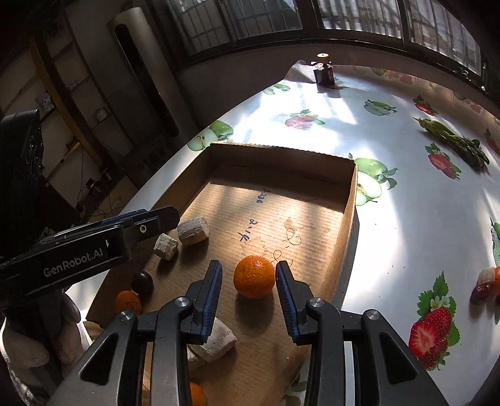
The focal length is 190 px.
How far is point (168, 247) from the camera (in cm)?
19.6
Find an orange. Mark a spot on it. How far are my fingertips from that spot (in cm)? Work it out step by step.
Where the fingertips would meet: pixel (248, 268), depth ~ 12.9 cm
Orange: pixel (255, 276), depth ~ 13.6 cm
Ahead = object depth - fingertip depth = 13.6 - 12.9 = 0.7 cm
Right of the fingertips ~ 0.5 cm
Down from the fingertips ~ 0.8 cm
Total distance = sqrt(ahead**2 + right**2 + down**2) = sqrt(0.7**2 + 0.5**2 + 0.8**2) = 1.2 cm
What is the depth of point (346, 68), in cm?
39.3
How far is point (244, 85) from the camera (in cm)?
126.6
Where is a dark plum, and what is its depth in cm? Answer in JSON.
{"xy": [142, 283], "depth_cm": 17.9}
